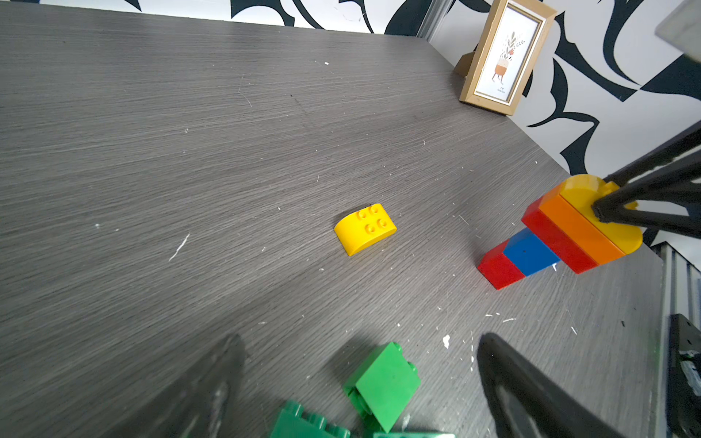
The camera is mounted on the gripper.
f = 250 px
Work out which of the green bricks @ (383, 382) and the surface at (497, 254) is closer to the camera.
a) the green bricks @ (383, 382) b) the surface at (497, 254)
a)
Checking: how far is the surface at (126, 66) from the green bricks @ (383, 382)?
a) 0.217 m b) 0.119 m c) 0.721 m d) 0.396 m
d)
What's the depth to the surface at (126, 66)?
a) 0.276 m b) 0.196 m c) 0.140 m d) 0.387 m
a)
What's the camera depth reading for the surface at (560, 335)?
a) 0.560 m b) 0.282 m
b)
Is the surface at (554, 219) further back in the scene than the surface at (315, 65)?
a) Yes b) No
b)
